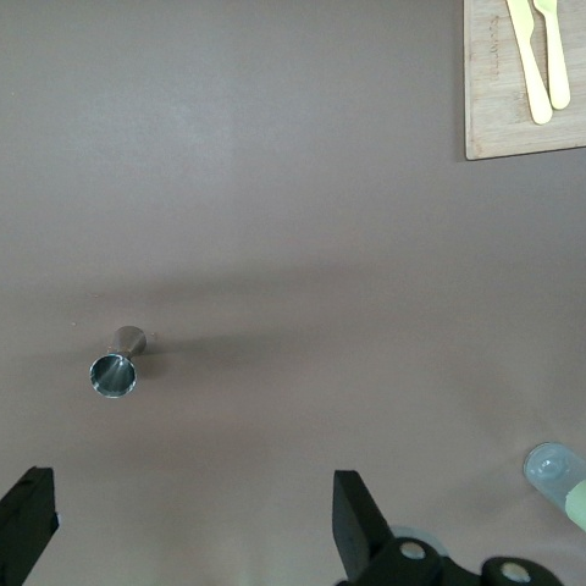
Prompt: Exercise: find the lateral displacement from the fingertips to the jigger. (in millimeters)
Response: 112mm to the left.

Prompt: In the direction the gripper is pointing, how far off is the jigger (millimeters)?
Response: About 338mm.

